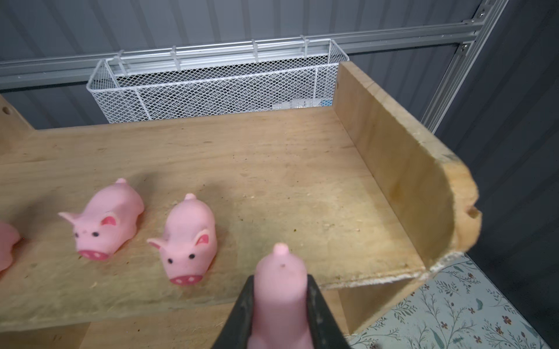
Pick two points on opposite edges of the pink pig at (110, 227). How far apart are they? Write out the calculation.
Actual size ≈ 3.6 cm
Edges: (93, 196), (121, 245)
Size in pixels = √((121 − 93)² + (245 − 196)²) = 56 px
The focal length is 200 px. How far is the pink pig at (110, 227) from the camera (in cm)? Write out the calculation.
Depth = focal length × actual size / size in pixels = 200 × 3.6 / 56 = 12.9 cm
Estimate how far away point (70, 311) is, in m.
0.110
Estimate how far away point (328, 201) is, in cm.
15.7
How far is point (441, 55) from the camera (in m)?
0.494
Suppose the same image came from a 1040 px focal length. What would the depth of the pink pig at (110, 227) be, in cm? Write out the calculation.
Depth = focal length × actual size / size in pixels = 1040 × 3.6 / 56 = 66.9 cm
